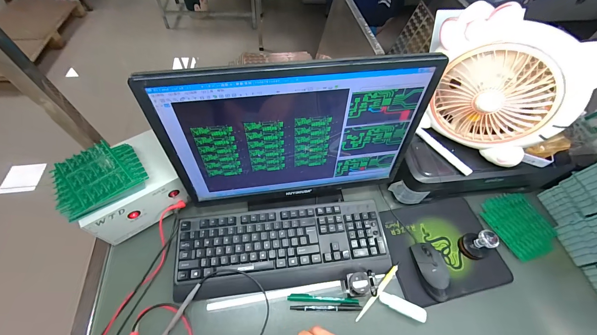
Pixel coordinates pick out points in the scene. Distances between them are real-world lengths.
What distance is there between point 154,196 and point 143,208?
0.124 ft

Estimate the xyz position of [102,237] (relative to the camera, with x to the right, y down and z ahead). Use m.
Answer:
(-0.388, 0.139, 0.504)

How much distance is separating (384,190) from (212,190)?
0.416 metres

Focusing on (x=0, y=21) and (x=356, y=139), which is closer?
(x=356, y=139)

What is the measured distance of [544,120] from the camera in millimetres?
448

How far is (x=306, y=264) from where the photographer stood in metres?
0.521

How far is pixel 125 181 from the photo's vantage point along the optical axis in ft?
1.509

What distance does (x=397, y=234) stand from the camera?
59.1cm

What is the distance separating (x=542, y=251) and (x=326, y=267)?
0.489 meters

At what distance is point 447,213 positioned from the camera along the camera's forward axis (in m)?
0.635

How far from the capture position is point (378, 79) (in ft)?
1.261

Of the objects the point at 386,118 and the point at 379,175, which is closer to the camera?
the point at 386,118

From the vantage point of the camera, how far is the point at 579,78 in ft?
1.300

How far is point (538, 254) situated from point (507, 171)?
0.199 metres

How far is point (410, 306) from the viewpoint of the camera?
495mm

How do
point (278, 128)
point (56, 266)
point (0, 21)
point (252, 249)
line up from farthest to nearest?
1. point (0, 21)
2. point (56, 266)
3. point (252, 249)
4. point (278, 128)

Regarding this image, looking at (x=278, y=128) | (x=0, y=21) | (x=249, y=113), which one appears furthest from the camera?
(x=0, y=21)

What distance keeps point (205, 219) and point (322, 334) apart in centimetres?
31.8

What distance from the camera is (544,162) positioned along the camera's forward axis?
553 millimetres

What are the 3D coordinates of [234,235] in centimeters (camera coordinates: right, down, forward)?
(-13.3, 14.3, 53.1)

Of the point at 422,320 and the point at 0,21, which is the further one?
the point at 0,21

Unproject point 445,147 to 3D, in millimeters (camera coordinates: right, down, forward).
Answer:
(333, -46, 576)

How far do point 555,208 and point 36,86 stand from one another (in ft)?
3.654
